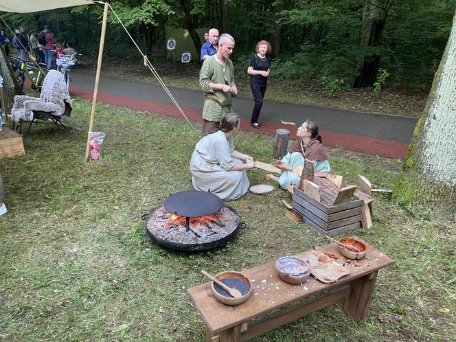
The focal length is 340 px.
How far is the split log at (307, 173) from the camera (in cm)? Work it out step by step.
Opposite edges: (311, 161), (303, 191)
True size ≈ 36.1 cm
Apparent size = √((311 - 303)² + (191 - 161)²) = 31 px
Distance from the camera = focal length · true size / apparent size = 340 · 36.1 / 31 = 395.9 cm
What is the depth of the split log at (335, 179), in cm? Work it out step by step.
Opposite edges: (326, 177), (342, 179)
True size ≈ 20.5 cm
Apparent size = √((342 - 326)² + (179 - 177)²) = 16 px
Distance from the camera = focal length · true size / apparent size = 340 · 20.5 / 16 = 435.6 cm
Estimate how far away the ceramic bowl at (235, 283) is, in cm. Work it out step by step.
Opposite edges: (211, 288), (252, 288)
True size ≈ 27.2 cm
Apparent size = 252 - 211 = 41 px
Distance from the camera = focal length · true size / apparent size = 340 · 27.2 / 41 = 225.6 cm
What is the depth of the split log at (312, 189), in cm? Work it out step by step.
Opposite edges: (303, 180), (319, 202)
True size ≈ 30.3 cm
Apparent size = √((319 - 303)² + (202 - 180)²) = 27 px
Distance from the camera = focal length · true size / apparent size = 340 · 30.3 / 27 = 381.6 cm
